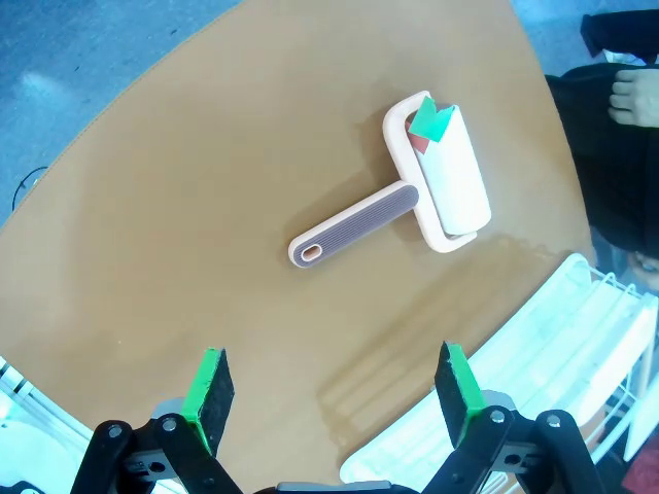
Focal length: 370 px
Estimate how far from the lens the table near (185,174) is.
about 258mm
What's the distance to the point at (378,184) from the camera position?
about 311mm
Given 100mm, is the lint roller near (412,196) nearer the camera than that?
no
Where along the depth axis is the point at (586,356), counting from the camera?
about 341mm
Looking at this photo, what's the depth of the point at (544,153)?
about 362mm
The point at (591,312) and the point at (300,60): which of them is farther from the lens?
the point at (591,312)
